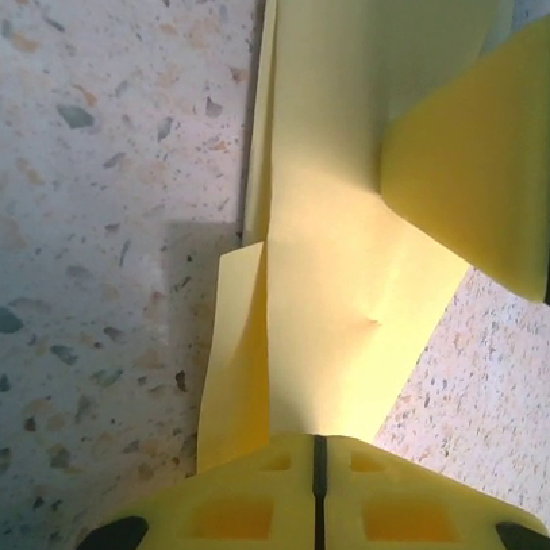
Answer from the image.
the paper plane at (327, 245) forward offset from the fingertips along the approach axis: 25 mm
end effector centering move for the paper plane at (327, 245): right 1 mm / up 31 mm
